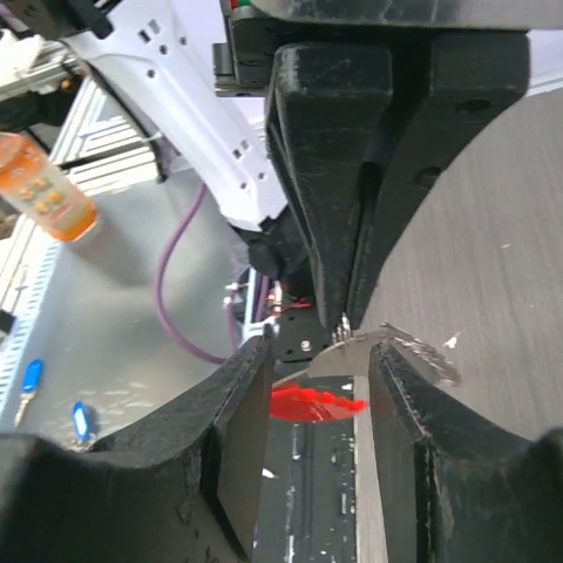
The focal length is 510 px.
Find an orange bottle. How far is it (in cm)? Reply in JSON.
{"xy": [26, 178], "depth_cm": 67.3}
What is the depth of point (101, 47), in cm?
32.5
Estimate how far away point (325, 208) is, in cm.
14.4
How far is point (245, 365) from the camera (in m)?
0.119
